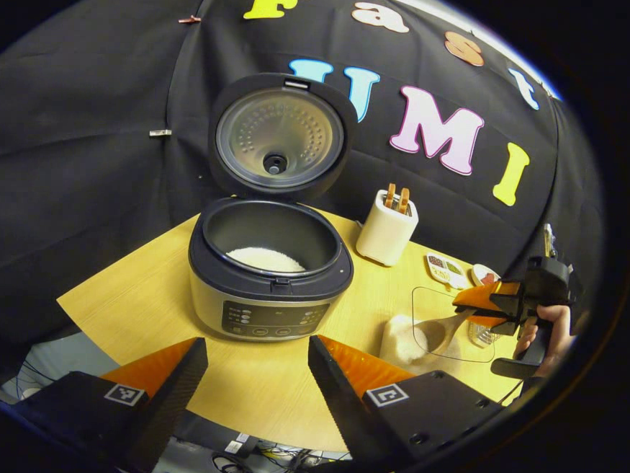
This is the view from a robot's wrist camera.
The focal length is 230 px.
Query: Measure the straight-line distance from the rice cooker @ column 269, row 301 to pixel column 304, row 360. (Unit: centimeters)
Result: 16.4 centimeters
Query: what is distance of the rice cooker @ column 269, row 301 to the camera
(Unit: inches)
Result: 9.1 inches
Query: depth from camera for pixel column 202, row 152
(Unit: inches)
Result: 31.9 inches
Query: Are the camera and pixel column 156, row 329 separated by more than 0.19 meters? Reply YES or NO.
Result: YES
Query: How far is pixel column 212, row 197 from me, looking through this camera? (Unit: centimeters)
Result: 89.6 centimeters
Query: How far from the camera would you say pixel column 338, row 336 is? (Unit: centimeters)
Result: 37.5 centimeters
